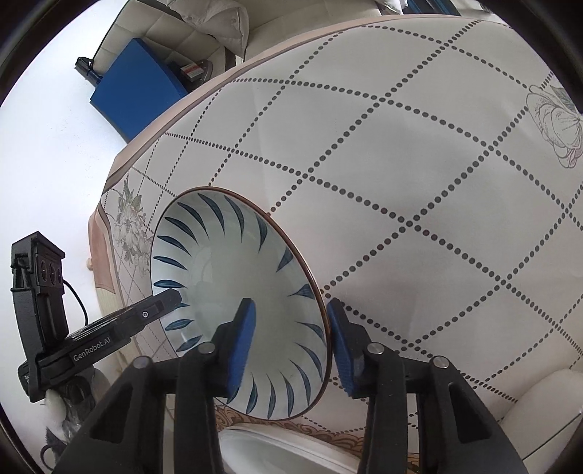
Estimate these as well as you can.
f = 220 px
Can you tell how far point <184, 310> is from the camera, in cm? 19.4 centimetres.
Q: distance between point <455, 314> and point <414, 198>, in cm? 6.5 centimetres.
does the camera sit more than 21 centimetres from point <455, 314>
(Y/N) N.
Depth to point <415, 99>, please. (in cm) 8.3 centimetres.
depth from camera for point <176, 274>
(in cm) 18.8 centimetres.
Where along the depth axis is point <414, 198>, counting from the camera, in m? 0.095 metres.
